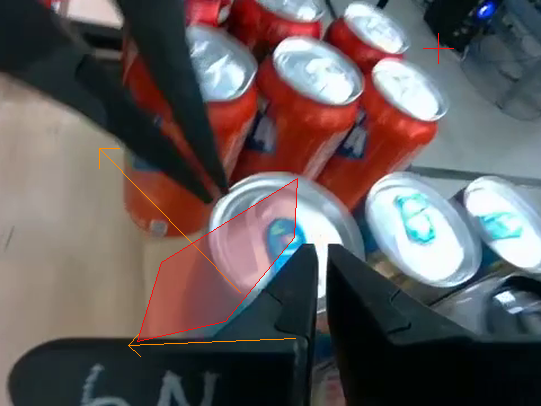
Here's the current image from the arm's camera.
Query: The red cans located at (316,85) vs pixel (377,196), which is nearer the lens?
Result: Pixel (377,196)
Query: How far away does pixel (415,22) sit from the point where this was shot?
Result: Approximately 120.1in
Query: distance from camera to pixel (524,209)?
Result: Approximately 6.9in
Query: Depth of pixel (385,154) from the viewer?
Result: Approximately 9.2in
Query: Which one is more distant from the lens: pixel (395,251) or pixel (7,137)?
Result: Pixel (7,137)
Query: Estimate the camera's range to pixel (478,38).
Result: Approximately 114.6in
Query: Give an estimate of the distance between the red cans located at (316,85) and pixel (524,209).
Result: Approximately 4.9in
